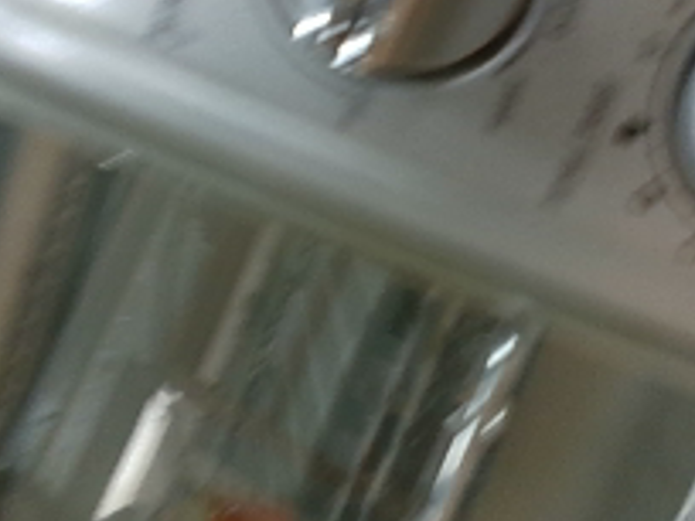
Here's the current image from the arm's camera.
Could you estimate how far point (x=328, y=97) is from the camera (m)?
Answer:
The depth is 0.149 metres.
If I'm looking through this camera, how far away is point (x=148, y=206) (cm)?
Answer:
16.7 centimetres or so.
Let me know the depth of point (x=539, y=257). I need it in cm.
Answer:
Maybe 15.5 centimetres.
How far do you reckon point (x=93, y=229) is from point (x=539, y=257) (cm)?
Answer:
Approximately 7.2 centimetres.
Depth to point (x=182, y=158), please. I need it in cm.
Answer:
Looks like 15.7 centimetres.
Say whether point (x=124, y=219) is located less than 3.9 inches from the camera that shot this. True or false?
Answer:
False
